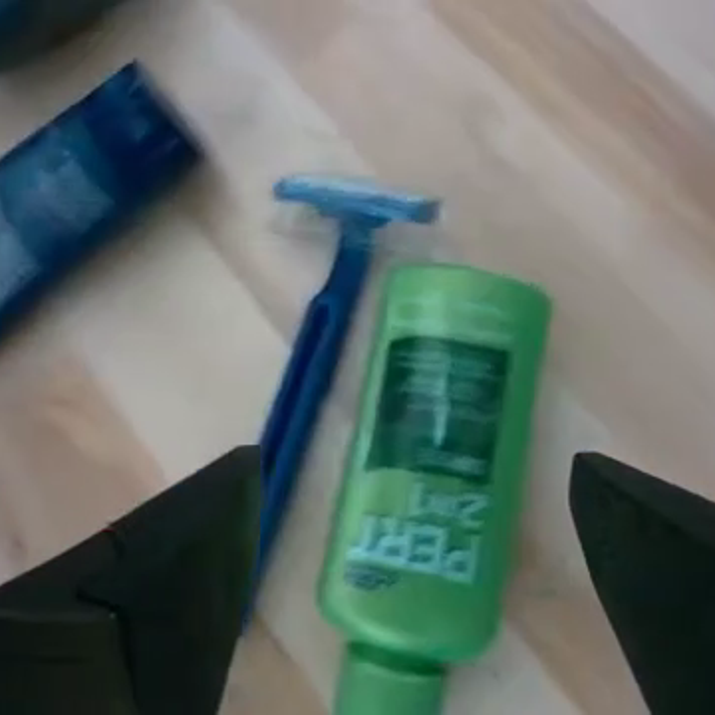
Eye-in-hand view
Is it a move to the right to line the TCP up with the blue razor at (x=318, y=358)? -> no
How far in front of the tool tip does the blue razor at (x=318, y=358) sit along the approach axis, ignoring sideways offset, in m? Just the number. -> 0.052
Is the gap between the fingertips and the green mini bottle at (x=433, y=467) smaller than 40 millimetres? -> yes
